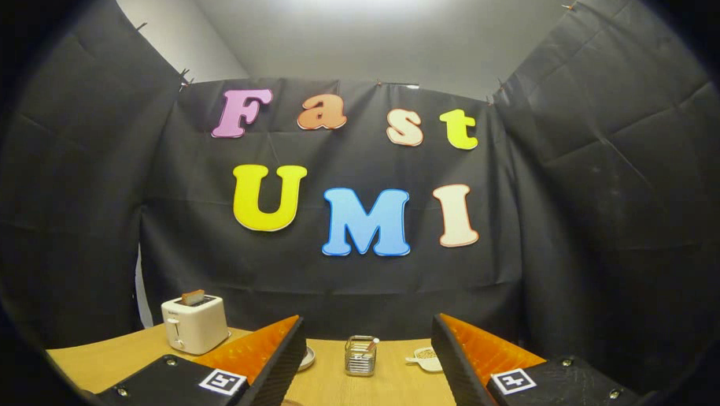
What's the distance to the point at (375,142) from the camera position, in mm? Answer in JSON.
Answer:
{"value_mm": 1119}
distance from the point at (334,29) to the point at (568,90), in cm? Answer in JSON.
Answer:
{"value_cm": 186.8}
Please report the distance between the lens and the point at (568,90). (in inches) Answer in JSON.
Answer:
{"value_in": 24.2}
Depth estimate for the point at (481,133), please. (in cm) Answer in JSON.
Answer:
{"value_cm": 112.8}
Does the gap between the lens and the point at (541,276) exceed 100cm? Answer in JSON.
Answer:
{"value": false}
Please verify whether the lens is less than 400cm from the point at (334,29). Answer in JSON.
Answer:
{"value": true}
